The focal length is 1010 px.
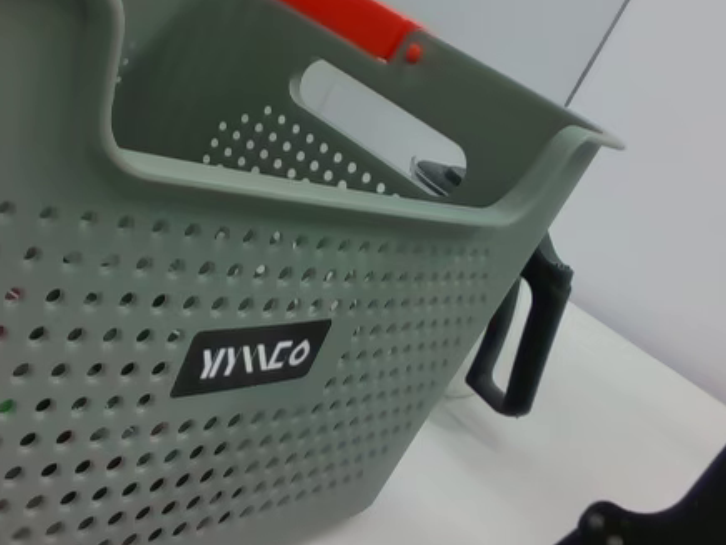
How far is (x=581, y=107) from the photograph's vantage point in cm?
98.3

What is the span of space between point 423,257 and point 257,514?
105 mm

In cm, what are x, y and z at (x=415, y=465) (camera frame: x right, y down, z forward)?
(2.6, 9.8, 52.3)

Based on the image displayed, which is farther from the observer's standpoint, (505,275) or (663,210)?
(663,210)

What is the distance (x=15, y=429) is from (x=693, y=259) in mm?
803

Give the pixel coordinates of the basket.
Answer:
(109, 359)

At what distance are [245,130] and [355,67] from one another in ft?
0.229

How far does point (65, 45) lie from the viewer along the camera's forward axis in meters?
0.188

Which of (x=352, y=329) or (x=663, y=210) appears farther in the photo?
(x=663, y=210)

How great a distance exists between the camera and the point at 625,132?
3.165 ft

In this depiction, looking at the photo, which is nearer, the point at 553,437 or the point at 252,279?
the point at 252,279

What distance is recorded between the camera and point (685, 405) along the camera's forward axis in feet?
2.796

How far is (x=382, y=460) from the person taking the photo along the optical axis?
41.5cm

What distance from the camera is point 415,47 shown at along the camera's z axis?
0.480 meters

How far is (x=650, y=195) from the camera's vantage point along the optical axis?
960 millimetres

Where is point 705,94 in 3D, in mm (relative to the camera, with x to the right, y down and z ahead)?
(304, -160, 928)

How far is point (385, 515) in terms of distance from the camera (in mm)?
464

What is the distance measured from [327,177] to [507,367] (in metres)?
0.220
